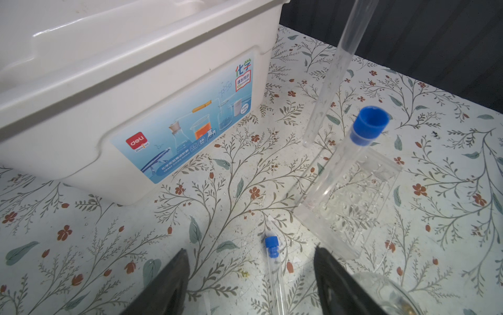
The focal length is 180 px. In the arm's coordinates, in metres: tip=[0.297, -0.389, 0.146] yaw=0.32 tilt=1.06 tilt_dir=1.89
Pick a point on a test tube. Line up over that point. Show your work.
Test tube: pixel (278, 299)
Spot straight below the gripper: (250, 274)
Gap right in the picture ≈ 0.030 m
Gap up in the picture ≈ -0.021 m
Picture right, in the arm's axes = (cos(yaw), sin(yaw)) = (cos(0.32), sin(0.32)) = (0.949, 0.315)
Picture up, in the arm's axes = (-sin(yaw), cos(yaw)) = (-0.315, 0.949)
Move = gap right · picture right + gap up · picture up = 0.030 · (0.949, 0.315) + (-0.021) · (-0.315, 0.949) = (0.035, -0.010) m
New position = tip + move = (0.297, -0.389) + (0.035, -0.010) = (0.332, -0.399) m
Length of the move = √(0.035² + (-0.010)²) = 0.036 m
Lined up before the move (within 0.02 m)? 0.036 ≥ 0.02, so no
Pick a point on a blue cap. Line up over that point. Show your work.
Blue cap: pixel (372, 119)
Spot straight below the gripper: (250, 274)
Gap right in the picture ≈ 0.071 m
Gap up in the picture ≈ 0.062 m
Picture right, in the arm's axes = (cos(yaw), sin(yaw)) = (cos(0.32), sin(0.32)) = (0.949, 0.315)
Picture up, in the arm's axes = (-sin(yaw), cos(yaw)) = (-0.315, 0.949)
Move = gap right · picture right + gap up · picture up = 0.071 · (0.949, 0.315) + 0.062 · (-0.315, 0.949) = (0.048, 0.081) m
New position = tip + move = (0.297, -0.389) + (0.048, 0.081) = (0.345, -0.308) m
Length of the move = √(0.048² + 0.081²) = 0.094 m
Lined up before the move (within 0.02 m)? 0.094 ≥ 0.02, so no
